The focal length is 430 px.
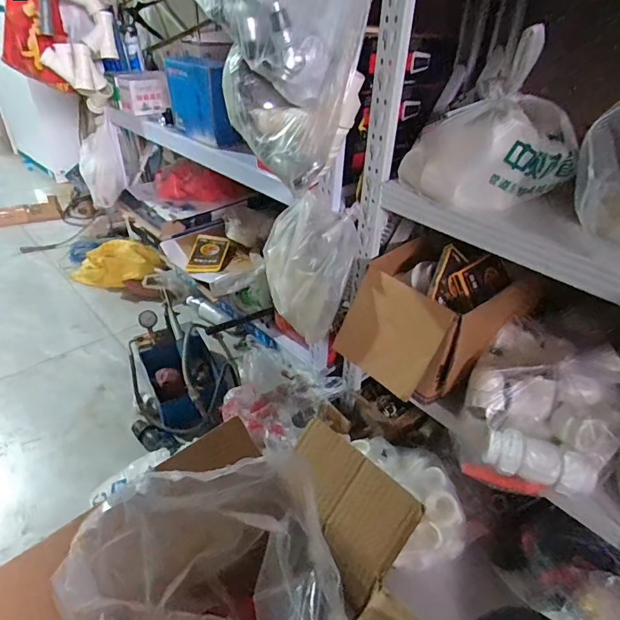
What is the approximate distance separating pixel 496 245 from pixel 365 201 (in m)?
0.269

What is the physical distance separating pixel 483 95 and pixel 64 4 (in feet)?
4.454

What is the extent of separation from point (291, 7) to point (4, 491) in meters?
1.176

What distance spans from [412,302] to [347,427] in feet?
1.371

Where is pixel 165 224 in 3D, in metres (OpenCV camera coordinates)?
(-0.513, -0.305, 1.541)

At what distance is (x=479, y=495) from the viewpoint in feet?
3.432

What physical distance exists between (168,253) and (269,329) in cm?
48.0

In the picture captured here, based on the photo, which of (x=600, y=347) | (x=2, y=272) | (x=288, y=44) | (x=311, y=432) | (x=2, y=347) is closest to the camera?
(x=311, y=432)

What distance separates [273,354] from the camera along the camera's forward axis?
1298 mm

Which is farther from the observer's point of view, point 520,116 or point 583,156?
point 520,116

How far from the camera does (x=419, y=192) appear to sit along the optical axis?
29.88 inches

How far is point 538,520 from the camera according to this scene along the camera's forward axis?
965 mm

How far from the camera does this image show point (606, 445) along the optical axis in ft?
2.531

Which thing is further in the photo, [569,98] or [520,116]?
[569,98]

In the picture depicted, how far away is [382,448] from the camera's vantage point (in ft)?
3.315

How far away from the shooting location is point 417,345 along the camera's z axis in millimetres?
833

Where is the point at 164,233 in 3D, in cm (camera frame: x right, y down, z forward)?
(-52.2, -27.6, 155.4)

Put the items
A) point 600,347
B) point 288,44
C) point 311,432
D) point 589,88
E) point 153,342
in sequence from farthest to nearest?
point 153,342, point 600,347, point 589,88, point 288,44, point 311,432

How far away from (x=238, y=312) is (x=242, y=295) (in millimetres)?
75

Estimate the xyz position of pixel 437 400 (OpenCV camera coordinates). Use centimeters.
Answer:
(27.8, 19.6, 94.3)

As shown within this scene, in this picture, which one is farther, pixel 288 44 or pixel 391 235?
pixel 391 235

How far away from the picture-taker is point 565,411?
845 mm

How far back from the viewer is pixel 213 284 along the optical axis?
1.305 metres
